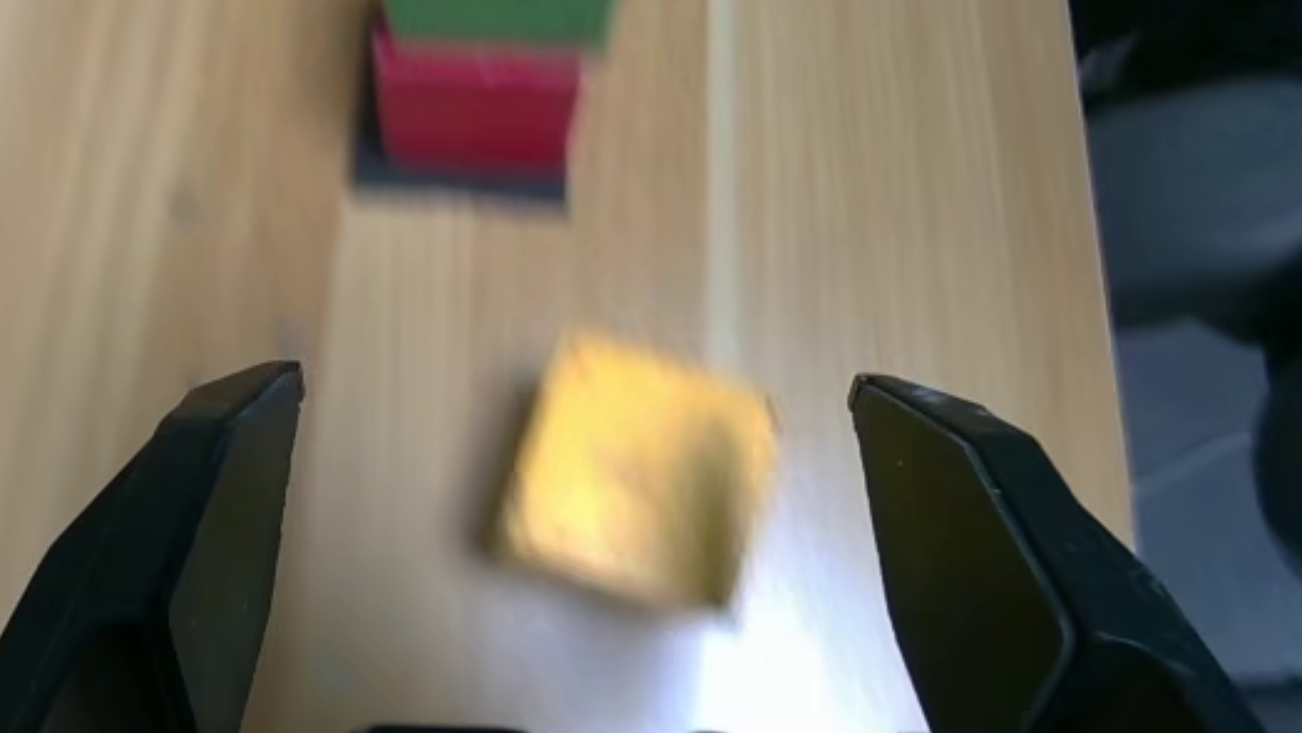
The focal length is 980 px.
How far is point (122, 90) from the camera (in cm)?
22.1
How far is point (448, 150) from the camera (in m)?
0.211
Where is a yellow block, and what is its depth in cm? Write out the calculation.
Position in the image: (624, 470)
Edges: (519, 437), (763, 513)
Apparent size = √((763 - 519)² + (513 - 437)²) = 256 px
Physical size ≈ 4.2 cm
Depth = focal length × physical size / apparent size = 980 × 4.2 / 256 = 16.1 cm
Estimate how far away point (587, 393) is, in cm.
16.5
